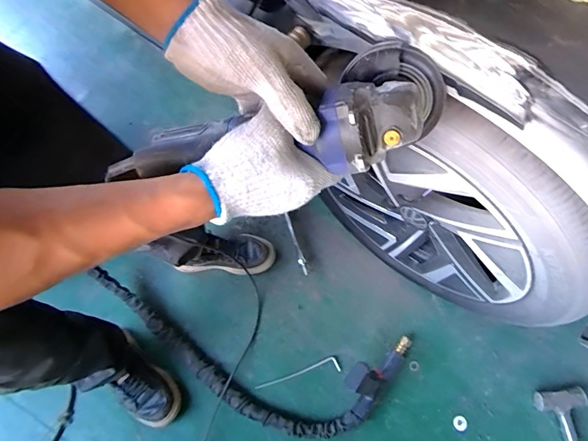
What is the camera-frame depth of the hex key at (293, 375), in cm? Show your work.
Edges: (254, 386), (341, 368)
Actual size parallel to the image plane ≈ 21.2 cm
Size in the image = √((341 - 254)² + (386 - 368)²) = 89 px
Focal length ≈ 400 px
Distance = focal length × actual size / size in the image = 400 × 21.2 / 89 = 95.3 cm
